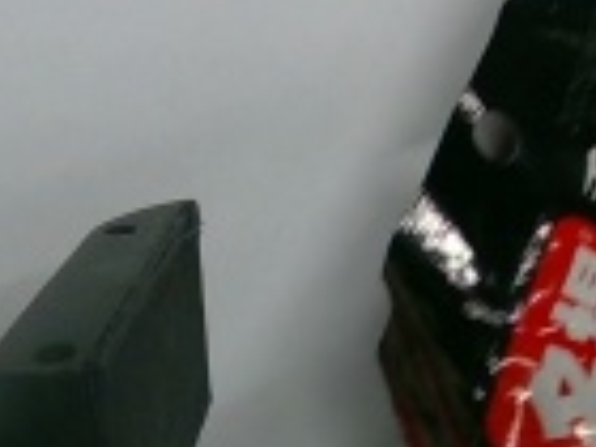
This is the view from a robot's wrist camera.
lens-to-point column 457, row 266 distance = 0.130 meters
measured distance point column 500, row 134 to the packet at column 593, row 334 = 0.034 meters
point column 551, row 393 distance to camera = 0.121 meters
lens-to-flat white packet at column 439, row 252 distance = flat white packet not visible
